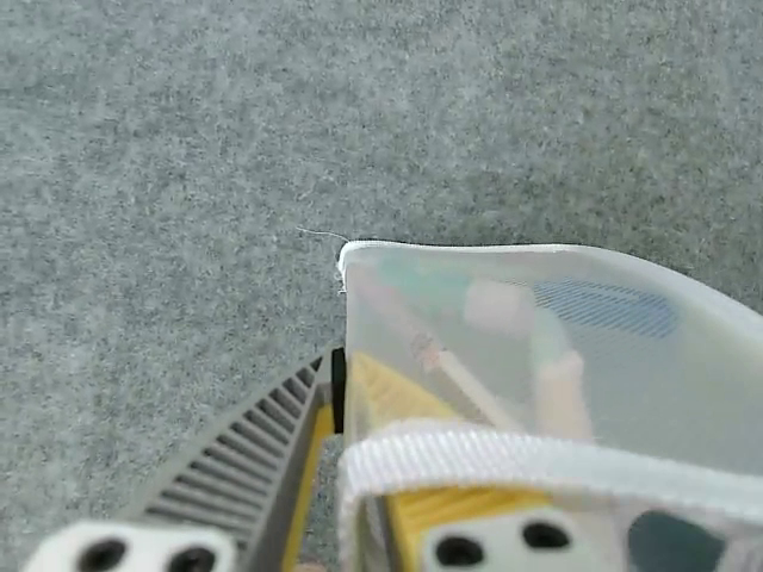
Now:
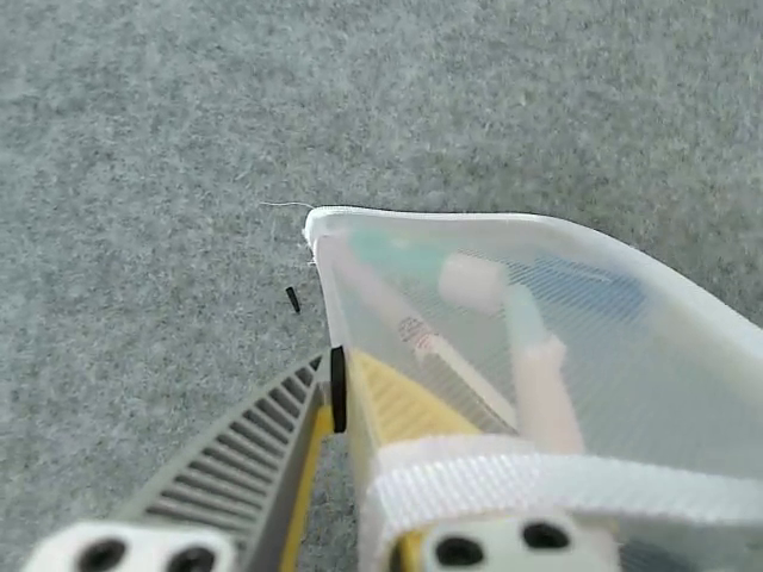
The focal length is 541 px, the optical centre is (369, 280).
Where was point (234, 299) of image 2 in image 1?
[295, 313]
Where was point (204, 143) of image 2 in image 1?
[269, 164]
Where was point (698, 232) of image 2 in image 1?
[754, 252]
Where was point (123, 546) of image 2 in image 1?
on the gripper
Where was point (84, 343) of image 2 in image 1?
[158, 353]
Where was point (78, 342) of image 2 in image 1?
[153, 352]
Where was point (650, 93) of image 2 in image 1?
[712, 109]
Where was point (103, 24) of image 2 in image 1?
[176, 49]
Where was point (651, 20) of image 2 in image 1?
[716, 33]
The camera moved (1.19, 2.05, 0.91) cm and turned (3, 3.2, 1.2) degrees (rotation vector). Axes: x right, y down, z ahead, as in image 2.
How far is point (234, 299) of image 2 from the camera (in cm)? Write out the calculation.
Match in image 1: (295, 313)
Lens distortion: small
Corrected for the turn = (295, 313) rotated by (-3, -3.2, -1.2) degrees = (265, 344)
Shift in y = 344 − 299 = 45 px
Pixels from centre = 344 − 280 = 64 px
Depth = (focal length × move down − pixels from centre × move ahead) / shift = (541 × 2.05 − 64 × 0.91) / 45 = (1109.05 − 58.24) / 45 = 1050.81 / 45 = 23.4 cm
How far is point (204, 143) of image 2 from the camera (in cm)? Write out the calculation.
Match in image 1: (269, 164)
Lens distortion: small
Corrected for the turn = (269, 164) rotated by (-3, -3.2, -1.2) degrees = (236, 195)
Shift in y = 195 − 143 = 52 px
Pixels from centre = 195 − 280 = -85 px
Depth = (focal length × move down − pixels from centre × move ahead) / shift = (541 × 2.05 − (-85) × 0.91) / 52 = (1109.05 − (-77.35)) / 52 = 1186.4 / 52 = 22.8 cm
